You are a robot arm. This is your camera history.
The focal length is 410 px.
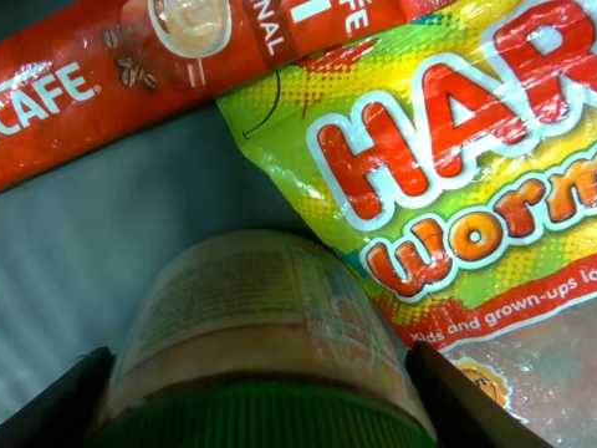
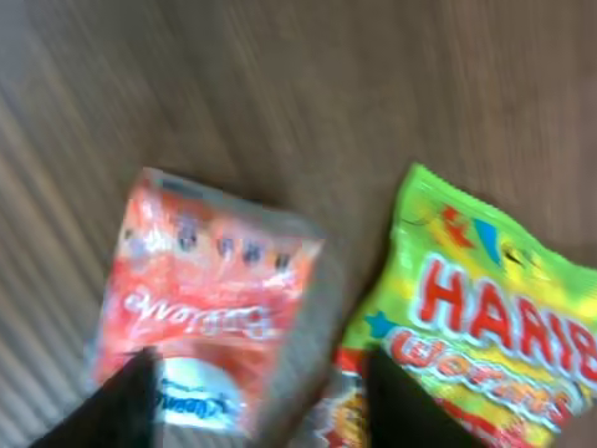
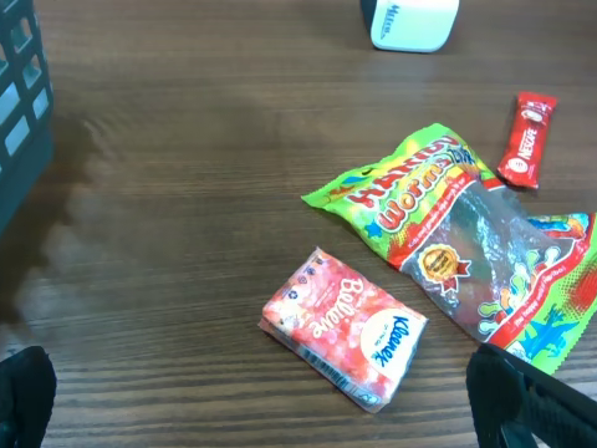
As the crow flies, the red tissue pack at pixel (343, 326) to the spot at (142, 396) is 10.7 cm.
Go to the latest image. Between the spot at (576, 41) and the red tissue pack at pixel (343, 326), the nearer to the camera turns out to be the red tissue pack at pixel (343, 326).
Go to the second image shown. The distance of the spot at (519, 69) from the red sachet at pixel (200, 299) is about 14.7 cm.
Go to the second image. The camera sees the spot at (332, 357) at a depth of 17.6 cm.
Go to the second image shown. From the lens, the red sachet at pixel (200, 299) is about 11.4 cm away.
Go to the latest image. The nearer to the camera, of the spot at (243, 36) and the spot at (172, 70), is the spot at (172, 70).
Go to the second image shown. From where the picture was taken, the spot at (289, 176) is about 14.3 cm away.
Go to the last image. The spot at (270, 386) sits 20.9 cm from the camera.
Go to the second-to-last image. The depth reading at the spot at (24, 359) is 13.1 cm.
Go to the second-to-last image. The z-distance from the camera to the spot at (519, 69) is 16.3 cm.
